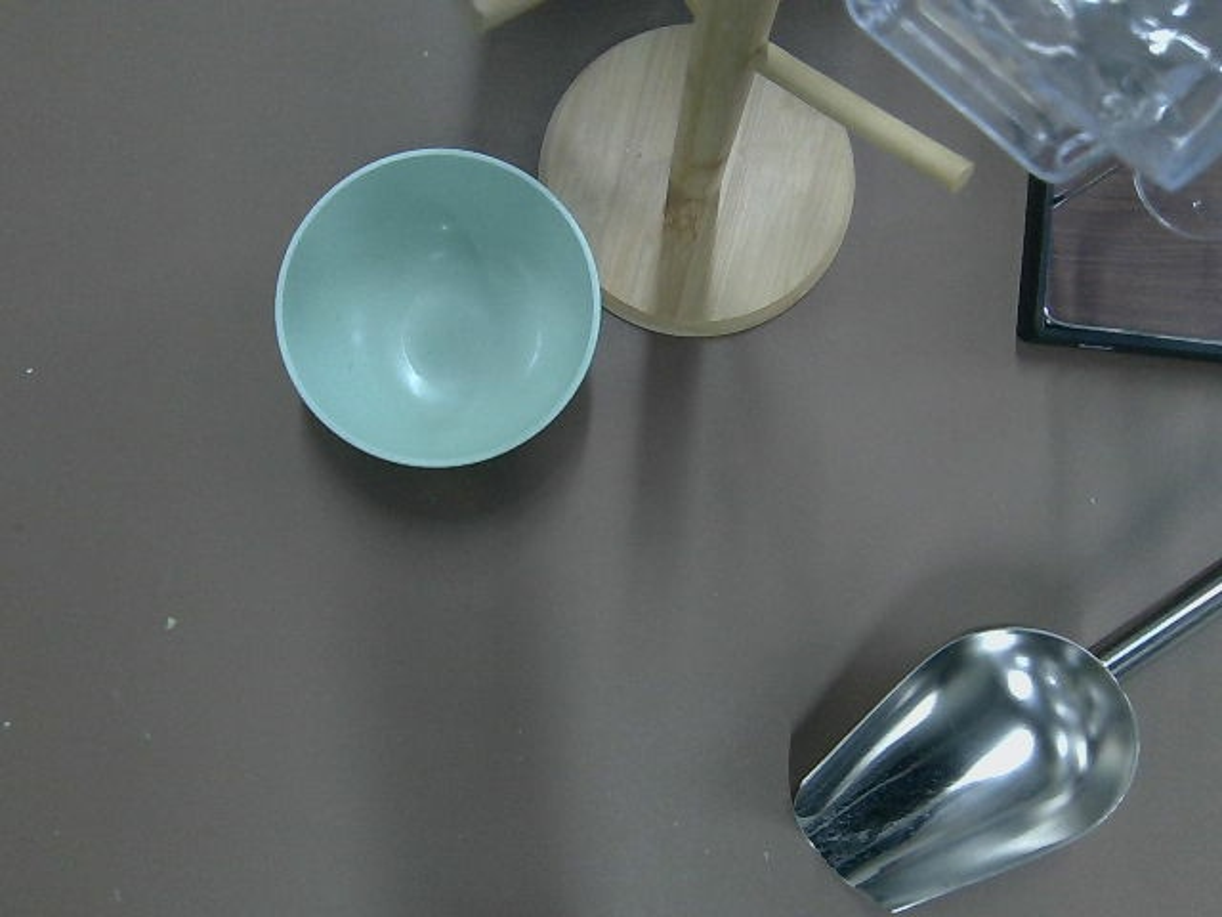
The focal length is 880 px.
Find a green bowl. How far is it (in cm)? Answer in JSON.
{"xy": [440, 300], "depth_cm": 41.1}
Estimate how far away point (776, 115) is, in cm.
42.0
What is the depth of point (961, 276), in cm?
42.7
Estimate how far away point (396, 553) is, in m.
0.414
